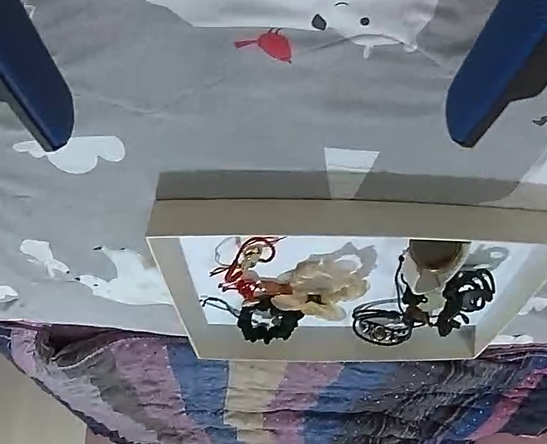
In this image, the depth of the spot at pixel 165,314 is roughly 48.5 centimeters.
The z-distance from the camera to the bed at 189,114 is 27.1 centimeters.
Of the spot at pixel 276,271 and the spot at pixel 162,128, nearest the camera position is the spot at pixel 162,128.
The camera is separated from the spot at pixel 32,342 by 114.2 centimeters.
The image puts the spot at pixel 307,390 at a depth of 141.8 centimeters.
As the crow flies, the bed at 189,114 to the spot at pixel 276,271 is 18.8 centimeters.
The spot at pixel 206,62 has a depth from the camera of 24.2 centimeters.
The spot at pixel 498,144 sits 27.7 centimeters from the camera.
